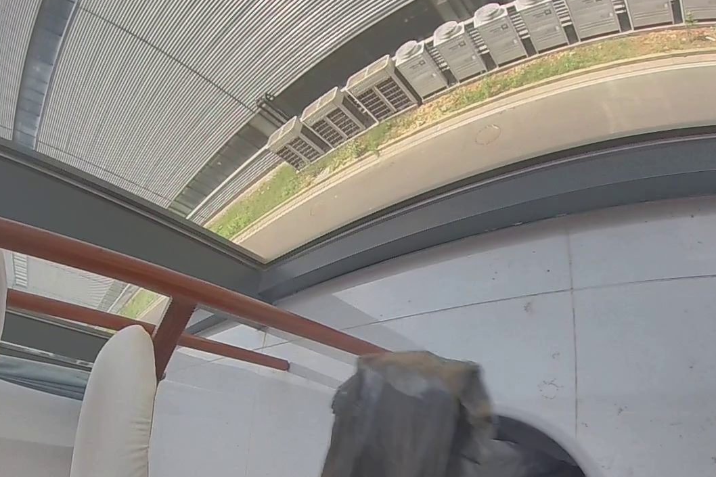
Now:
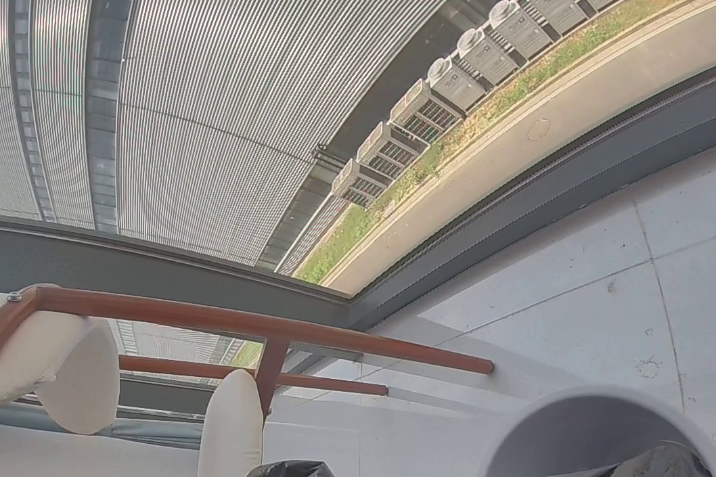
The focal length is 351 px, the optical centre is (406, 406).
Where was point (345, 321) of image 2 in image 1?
[255, 287]
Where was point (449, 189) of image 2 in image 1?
[386, 170]
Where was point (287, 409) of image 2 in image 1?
[182, 368]
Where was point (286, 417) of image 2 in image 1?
[180, 377]
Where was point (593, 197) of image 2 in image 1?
[530, 217]
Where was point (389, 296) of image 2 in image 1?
[306, 268]
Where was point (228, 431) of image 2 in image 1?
[117, 395]
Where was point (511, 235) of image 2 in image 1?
[443, 234]
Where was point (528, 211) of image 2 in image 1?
[465, 215]
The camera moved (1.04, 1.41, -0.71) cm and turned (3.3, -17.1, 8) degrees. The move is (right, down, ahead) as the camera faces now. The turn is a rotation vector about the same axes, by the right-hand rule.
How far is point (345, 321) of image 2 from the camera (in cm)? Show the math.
Match in image 1: (255, 287)
Lens distortion: too large to triangulate
Depth ≈ 98.2 cm
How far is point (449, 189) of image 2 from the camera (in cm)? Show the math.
Match in image 1: (386, 170)
Lens distortion: too large to triangulate
Depth ≈ 60.0 cm
